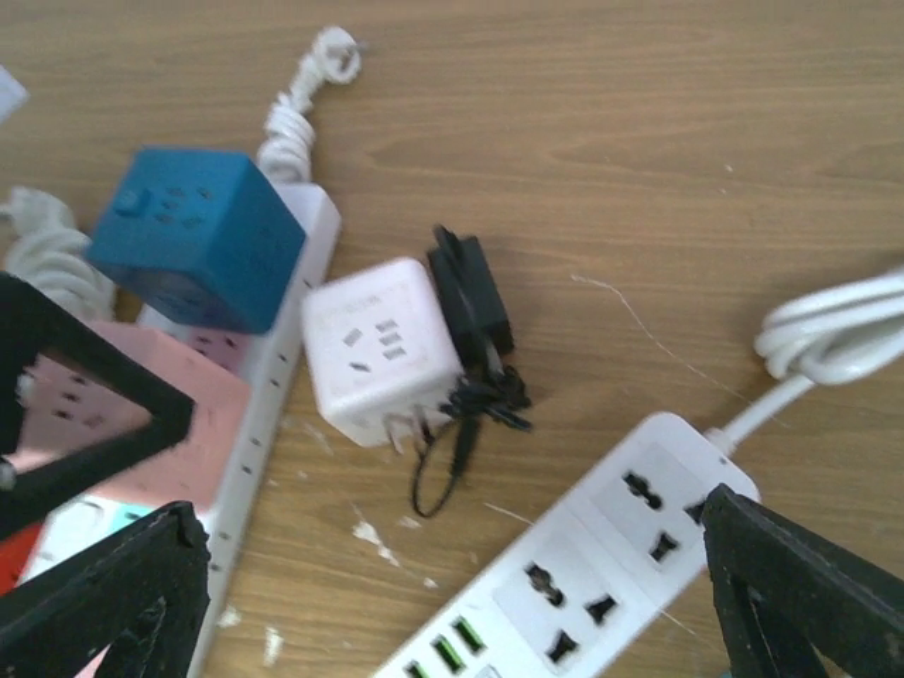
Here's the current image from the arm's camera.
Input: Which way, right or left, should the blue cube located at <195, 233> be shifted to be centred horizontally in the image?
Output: Right
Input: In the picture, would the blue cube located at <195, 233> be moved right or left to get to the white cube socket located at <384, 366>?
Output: Right
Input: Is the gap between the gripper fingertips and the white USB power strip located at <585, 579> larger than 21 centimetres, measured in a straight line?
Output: No
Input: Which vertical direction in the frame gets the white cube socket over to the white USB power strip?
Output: Down
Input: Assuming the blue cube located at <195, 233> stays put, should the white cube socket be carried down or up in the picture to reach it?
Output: Up
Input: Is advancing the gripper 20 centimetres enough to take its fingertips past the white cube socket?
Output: Yes
